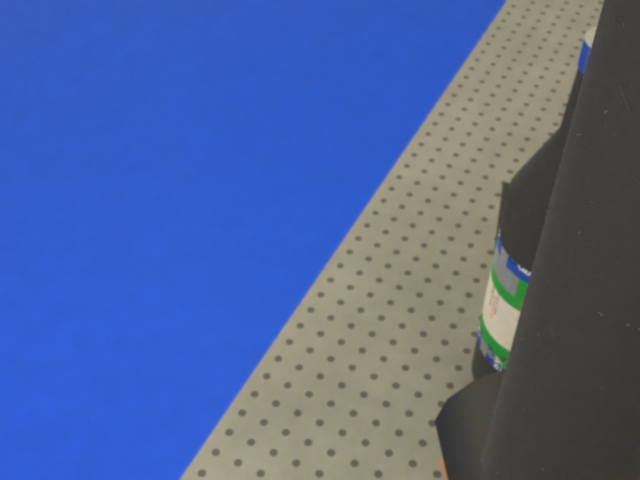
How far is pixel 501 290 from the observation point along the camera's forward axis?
57.3cm

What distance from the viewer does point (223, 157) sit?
227.4 centimetres

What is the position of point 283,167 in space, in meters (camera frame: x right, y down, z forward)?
(-0.097, -0.192, 2.244)

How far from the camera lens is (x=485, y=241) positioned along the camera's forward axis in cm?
76.9

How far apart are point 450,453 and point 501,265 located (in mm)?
155

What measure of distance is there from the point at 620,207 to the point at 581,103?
0.035m

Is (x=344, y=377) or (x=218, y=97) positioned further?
(x=218, y=97)

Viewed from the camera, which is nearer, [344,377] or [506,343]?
[506,343]

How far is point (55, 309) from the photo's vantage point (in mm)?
1907

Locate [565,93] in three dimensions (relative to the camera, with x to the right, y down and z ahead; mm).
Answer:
(268, -160, 925)

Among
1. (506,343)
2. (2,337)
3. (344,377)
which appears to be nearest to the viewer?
(506,343)

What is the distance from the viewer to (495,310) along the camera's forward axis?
591 millimetres

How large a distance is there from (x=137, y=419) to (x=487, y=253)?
1135 millimetres

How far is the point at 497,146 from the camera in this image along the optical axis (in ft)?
2.830

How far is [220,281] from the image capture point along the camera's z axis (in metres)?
1.964

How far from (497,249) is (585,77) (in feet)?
1.031

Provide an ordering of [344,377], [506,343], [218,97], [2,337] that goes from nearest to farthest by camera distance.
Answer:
[506,343] < [344,377] < [2,337] < [218,97]

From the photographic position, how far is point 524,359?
344 mm

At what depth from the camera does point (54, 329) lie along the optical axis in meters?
1.867

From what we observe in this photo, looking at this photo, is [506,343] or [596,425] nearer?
[596,425]

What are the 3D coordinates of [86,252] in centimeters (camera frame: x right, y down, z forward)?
(-55.9, 3.0, 203.0)

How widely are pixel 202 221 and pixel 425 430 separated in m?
1.528

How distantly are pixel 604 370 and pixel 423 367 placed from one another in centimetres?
36.8
